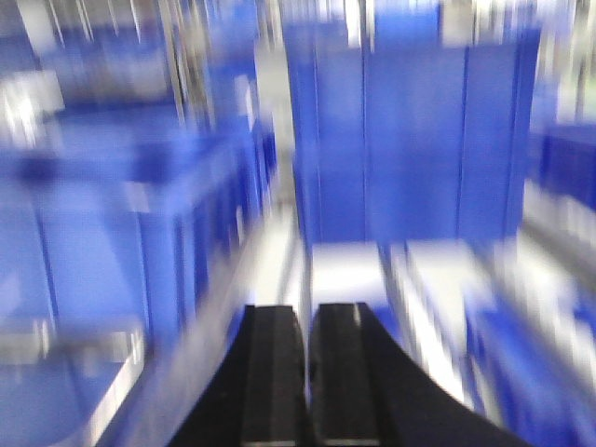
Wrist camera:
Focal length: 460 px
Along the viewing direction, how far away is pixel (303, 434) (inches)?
2.8
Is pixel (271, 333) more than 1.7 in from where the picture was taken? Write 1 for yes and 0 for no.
1
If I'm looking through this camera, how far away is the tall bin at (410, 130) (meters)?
0.638
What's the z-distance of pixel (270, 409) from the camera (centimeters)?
7.5
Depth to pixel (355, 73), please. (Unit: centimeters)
62.3
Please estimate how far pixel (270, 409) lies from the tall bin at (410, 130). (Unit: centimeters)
60.1
